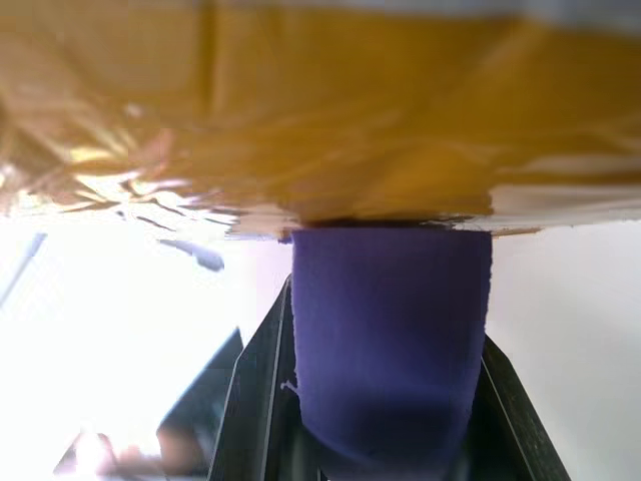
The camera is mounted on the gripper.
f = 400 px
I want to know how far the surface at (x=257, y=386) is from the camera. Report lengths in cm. about 6.1 cm
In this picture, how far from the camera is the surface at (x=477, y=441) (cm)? about 6.1 cm
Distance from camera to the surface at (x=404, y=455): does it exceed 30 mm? yes
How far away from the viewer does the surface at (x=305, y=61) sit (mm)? about 32 mm
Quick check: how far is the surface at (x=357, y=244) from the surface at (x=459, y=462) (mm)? about 38 mm
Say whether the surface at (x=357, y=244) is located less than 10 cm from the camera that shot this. yes
